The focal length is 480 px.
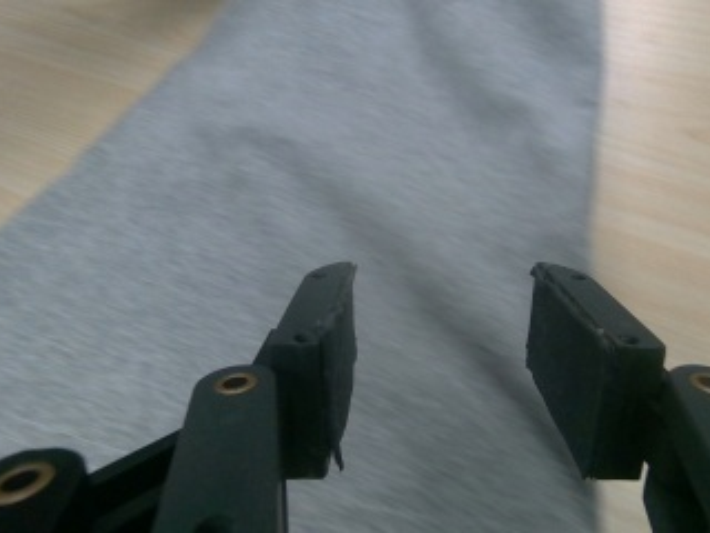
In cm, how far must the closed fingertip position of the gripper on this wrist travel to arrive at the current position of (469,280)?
6.4

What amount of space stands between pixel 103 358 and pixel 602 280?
0.178 metres

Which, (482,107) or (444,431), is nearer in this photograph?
(444,431)

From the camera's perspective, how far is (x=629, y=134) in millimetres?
197

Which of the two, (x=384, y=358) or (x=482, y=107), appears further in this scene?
(x=482, y=107)

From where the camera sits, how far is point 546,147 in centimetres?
19.7

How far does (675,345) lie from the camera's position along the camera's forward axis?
0.476 feet

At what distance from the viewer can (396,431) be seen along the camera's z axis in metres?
0.146

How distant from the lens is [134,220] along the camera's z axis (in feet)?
0.703

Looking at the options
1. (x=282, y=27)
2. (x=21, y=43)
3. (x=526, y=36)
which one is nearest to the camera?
(x=526, y=36)

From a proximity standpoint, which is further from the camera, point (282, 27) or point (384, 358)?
point (282, 27)

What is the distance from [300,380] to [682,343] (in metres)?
0.134

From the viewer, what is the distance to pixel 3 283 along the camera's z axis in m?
0.206

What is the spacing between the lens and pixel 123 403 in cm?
16.7

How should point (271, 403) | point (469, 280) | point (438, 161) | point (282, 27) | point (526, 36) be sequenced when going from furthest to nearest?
point (282, 27) > point (526, 36) > point (438, 161) > point (469, 280) > point (271, 403)

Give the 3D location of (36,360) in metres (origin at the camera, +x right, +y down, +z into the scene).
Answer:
(-0.113, 0.034, 0.183)

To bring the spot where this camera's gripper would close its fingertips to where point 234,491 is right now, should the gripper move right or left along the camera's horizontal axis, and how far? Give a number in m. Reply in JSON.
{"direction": "left", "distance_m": 0.031}

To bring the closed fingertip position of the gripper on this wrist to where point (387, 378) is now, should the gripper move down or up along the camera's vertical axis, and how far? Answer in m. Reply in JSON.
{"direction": "down", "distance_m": 0.030}

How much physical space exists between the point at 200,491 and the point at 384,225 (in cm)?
14.9

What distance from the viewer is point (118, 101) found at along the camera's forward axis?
26.8 centimetres

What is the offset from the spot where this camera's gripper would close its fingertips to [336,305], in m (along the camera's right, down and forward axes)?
(-0.022, 0.000, -0.026)

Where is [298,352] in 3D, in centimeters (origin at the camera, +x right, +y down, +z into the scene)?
(-0.8, 1.3, 7.2)

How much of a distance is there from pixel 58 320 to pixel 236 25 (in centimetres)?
19.5

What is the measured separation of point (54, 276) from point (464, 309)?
0.535 ft

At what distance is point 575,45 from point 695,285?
0.143 meters

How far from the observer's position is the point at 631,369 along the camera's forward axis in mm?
66

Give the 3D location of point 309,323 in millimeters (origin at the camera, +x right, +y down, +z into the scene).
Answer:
(-7, 9, 79)
